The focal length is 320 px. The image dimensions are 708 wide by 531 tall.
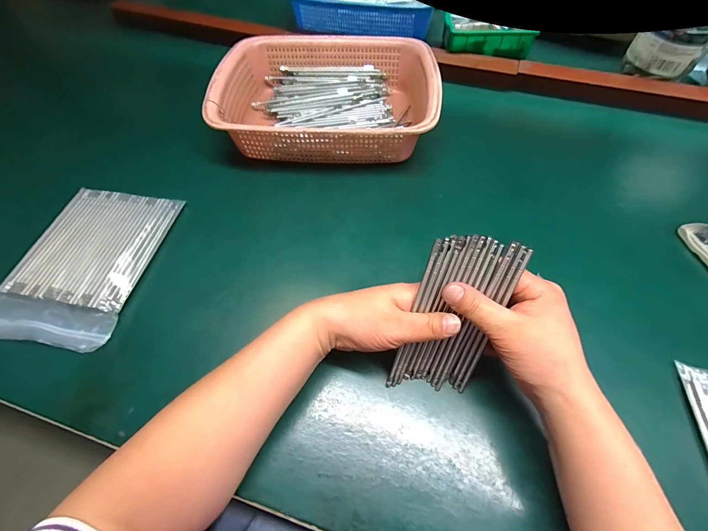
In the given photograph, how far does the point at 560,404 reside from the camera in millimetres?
212

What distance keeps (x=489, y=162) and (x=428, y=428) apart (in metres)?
0.415

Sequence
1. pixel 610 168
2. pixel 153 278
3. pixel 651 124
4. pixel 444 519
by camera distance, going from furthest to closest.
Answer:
pixel 610 168
pixel 651 124
pixel 153 278
pixel 444 519

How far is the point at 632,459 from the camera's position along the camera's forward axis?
0.635ft

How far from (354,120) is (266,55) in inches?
7.44

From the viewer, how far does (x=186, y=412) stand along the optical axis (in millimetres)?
227

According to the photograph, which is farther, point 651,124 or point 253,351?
point 651,124

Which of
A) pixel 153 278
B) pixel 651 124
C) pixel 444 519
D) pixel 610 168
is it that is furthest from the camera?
pixel 610 168

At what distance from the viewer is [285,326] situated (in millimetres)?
253

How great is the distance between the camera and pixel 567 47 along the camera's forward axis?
2.370ft

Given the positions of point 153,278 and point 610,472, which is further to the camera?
point 153,278

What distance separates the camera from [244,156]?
1.432ft

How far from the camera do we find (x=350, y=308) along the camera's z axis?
0.804ft

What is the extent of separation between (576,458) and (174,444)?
26.3 cm

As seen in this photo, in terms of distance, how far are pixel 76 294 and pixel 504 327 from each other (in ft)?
1.315

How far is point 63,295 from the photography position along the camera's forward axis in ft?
1.073

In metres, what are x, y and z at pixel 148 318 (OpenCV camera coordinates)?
(-0.213, 0.055, 0.335)

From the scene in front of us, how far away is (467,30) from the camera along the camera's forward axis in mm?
538

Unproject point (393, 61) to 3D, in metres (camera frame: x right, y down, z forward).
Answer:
(0.062, -0.317, 0.500)

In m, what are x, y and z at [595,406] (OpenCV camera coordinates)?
(0.153, 0.089, 0.204)

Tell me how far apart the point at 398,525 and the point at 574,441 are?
0.140 m

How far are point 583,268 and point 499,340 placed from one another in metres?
0.211
